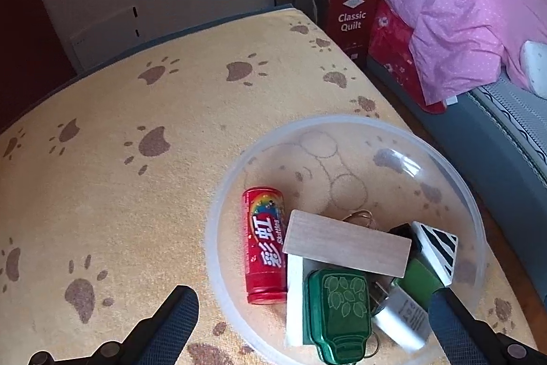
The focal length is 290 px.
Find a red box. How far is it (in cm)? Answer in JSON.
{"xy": [340, 1], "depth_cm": 101.4}
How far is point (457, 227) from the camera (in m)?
0.25
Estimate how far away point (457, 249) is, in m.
0.24
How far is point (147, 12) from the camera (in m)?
1.08
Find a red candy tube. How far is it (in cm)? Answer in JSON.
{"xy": [265, 265], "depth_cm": 20.1}
